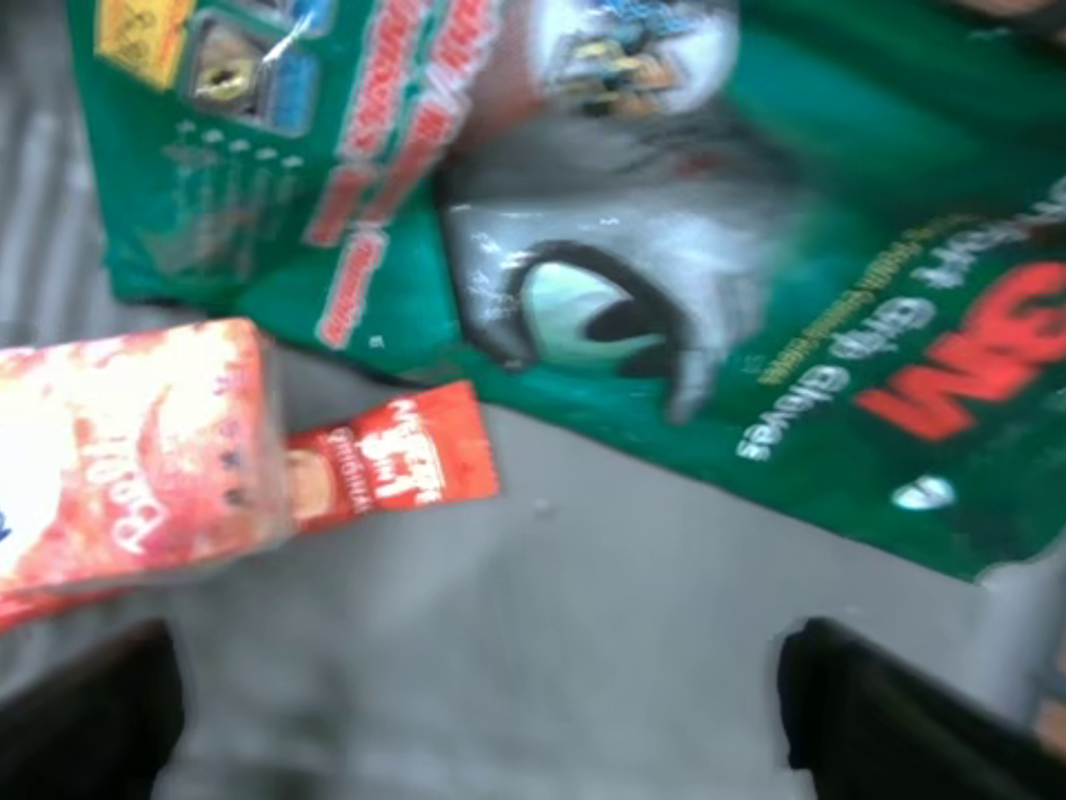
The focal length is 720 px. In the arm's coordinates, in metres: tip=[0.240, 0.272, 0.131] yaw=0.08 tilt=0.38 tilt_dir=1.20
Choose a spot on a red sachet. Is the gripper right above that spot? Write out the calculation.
Red sachet: at (411, 454)
Going straight down, the gripper lands at: (422, 486)
Error right in the picture ≈ -0.002 m
Error up in the picture ≈ 0.008 m
Picture right, in the arm's axes = (cos(yaw), sin(yaw)) = (cos(0.08), sin(0.08)) = (0.997, 0.080)
Picture up, in the arm's axes = (-sin(yaw), cos(yaw)) = (-0.080, 0.997)
Move = error right × picture right + error up × picture up = -0.002 × (0.997, 0.080) + 0.008 × (-0.080, 0.997) = (-0.003, 0.008) m
Goal = tip + move = (0.240, 0.272) + (-0.003, 0.008) = (0.237, 0.280) m
Length of the move = √((-0.003)² + 0.008²) = 0.009 m
Lined up (within 0.02 m)? 0.009 < 0.02, so yes
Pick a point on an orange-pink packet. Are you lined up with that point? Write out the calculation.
Orange-pink packet: at (112, 481)
Going straight down, the gripper lands at: (422, 486)
Error right in the picture ≈ -0.071 m
Error up in the picture ≈ 0.009 m
Picture right, in the arm's axes = (cos(yaw), sin(yaw)) = (cos(0.08), sin(0.08)) = (0.997, 0.080)
Picture up, in the arm's axes = (-sin(yaw), cos(yaw)) = (-0.080, 0.997)
Move = error right × picture right + error up × picture up = -0.071 × (0.997, 0.080) + 0.009 × (-0.080, 0.997) = (-0.072, 0.003) m
Goal = tip + move = (0.240, 0.272) + (-0.072, 0.003) = (0.168, 0.275) m
Length of the move = √((-0.072)² + 0.003²) = 0.072 m
Lined up (within 0.02 m)? 0.072 ≥ 0.02, so no
